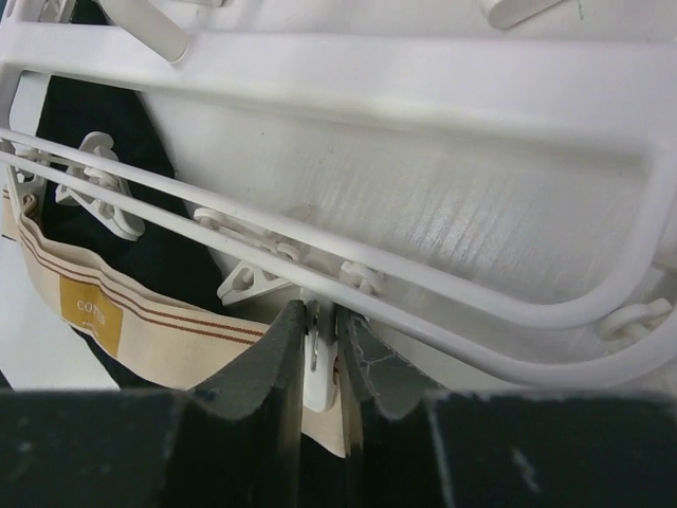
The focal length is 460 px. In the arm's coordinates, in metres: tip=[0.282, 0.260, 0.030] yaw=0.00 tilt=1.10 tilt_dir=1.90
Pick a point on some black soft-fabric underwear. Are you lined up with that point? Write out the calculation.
Black soft-fabric underwear: at (90, 106)
Where the gripper would land, going straight down: (319, 307)
Error right in the image ≈ -0.155 m
Error up in the image ≈ 0.110 m
Image right, in the arm's axes = (cos(yaw), sin(yaw)) = (cos(0.00), sin(0.00)) = (1.000, 0.000)
Image up, in the arm's axes = (-sin(yaw), cos(yaw)) = (0.000, 1.000)
Move = error right × image right + error up × image up = -0.155 × (1.000, 0.000) + 0.110 × (0.000, 1.000) = (-0.155, 0.110) m
Goal = tip + move = (0.282, 0.260) + (-0.155, 0.110) = (0.127, 0.370) m
Length of the move = √((-0.155)² + 0.110²) = 0.190 m
Lined up (within 0.02 m)? 0.190 ≥ 0.02, so no
